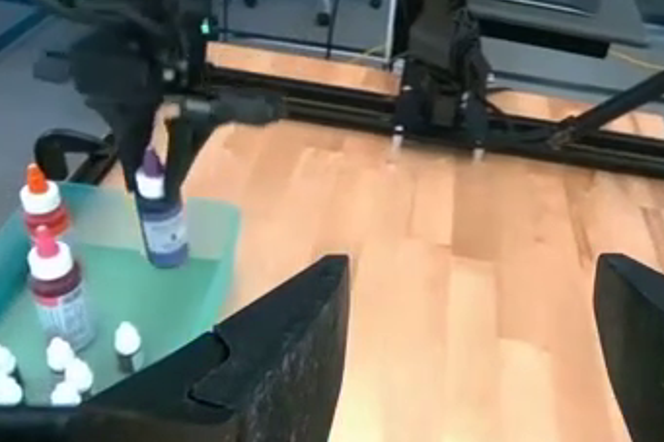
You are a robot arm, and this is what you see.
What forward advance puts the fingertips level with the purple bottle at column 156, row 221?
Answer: about 36.0 cm
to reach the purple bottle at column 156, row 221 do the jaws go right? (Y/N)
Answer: N
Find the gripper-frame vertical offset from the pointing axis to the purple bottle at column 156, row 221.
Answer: 15.9 cm down
